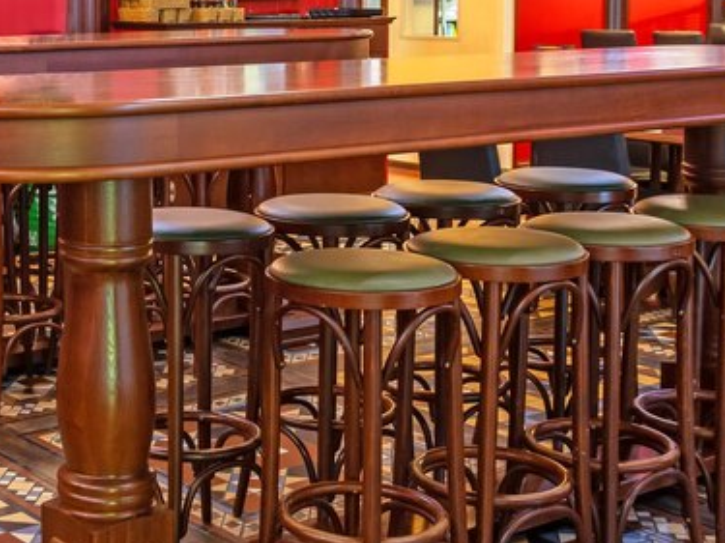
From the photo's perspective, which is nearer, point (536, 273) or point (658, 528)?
point (536, 273)

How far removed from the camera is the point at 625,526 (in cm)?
386

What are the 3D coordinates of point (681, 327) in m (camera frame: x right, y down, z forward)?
(0.70, 0.12, 3.58)

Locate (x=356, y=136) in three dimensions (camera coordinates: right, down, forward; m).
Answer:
(-0.01, -0.25, 2.95)

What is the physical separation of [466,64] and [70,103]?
51.5 inches

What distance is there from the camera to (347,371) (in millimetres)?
3049

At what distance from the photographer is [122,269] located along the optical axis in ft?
9.63

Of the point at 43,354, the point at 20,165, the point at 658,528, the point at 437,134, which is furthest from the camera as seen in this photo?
the point at 43,354

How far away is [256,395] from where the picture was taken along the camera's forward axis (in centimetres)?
388

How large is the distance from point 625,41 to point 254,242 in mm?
6678

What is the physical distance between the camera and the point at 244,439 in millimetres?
4011

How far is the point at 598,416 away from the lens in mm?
4374

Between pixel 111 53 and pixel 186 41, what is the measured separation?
0.35m

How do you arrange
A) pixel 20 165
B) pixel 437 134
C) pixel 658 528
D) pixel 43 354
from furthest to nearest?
pixel 43 354
pixel 658 528
pixel 437 134
pixel 20 165

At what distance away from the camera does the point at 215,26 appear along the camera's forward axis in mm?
7940

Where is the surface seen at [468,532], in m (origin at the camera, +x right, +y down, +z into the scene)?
(0.23, 0.57, 3.55)

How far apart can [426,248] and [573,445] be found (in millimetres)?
532

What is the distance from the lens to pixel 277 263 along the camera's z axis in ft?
10.1

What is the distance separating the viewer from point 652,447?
151 inches

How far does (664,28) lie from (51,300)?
7663mm

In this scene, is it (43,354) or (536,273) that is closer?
(536,273)

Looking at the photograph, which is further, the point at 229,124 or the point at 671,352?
the point at 671,352

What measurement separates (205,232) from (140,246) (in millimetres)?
512
